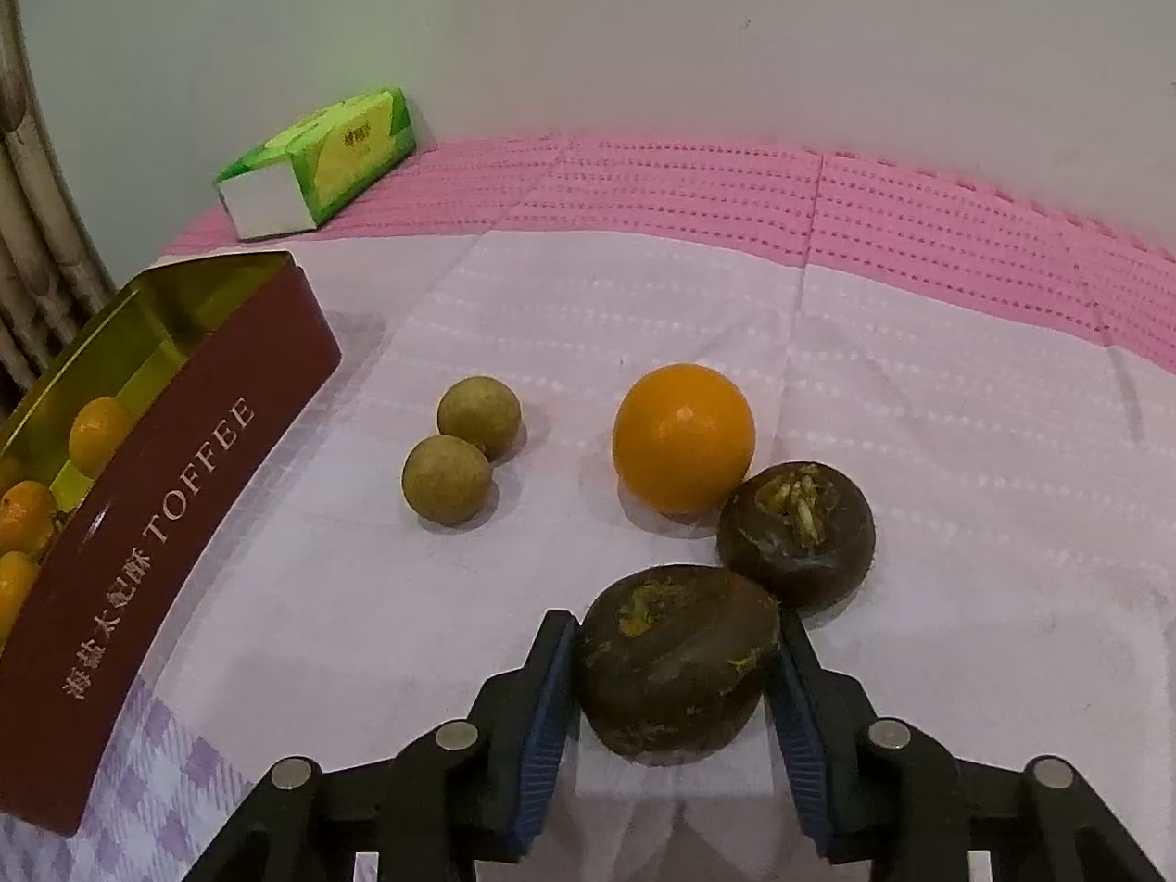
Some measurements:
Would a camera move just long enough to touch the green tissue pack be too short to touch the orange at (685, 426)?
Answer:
No
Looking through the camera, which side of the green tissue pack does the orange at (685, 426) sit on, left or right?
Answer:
Right
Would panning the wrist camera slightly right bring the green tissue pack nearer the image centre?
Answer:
No
